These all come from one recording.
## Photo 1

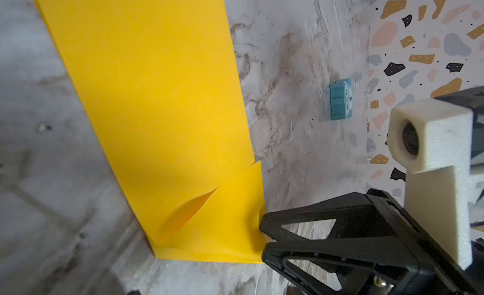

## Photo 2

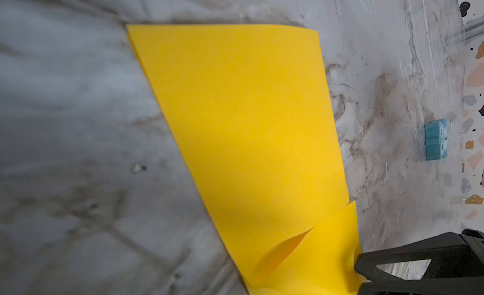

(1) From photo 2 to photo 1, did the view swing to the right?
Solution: yes
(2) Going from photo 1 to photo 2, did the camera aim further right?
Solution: no
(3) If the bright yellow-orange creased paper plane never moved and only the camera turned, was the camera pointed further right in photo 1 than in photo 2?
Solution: yes
